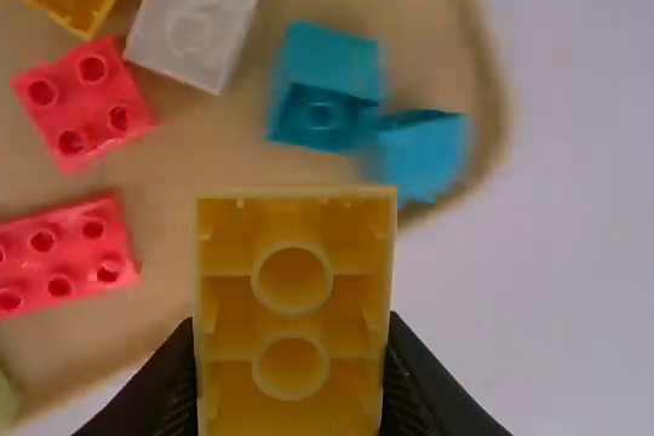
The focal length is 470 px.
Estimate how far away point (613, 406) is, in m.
0.233
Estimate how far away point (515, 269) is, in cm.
20.7
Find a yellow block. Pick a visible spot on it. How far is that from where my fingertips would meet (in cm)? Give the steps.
Where the fingertips would meet: pixel (293, 340), depth ≈ 9.5 cm
Yellow block: pixel (293, 239), depth ≈ 7.8 cm
Ahead = object depth − fingertip depth = 7.8 − 9.5 = -1.7 cm
Right of the fingertips ≈ 0.0 cm
Down from the fingertips ≈ -2.3 cm
Total distance = √(ahead² + right² + down²) = √((-1.7)² + 0.0² + (-2.3)²) = 2.9 cm
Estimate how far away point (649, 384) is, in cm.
23.5
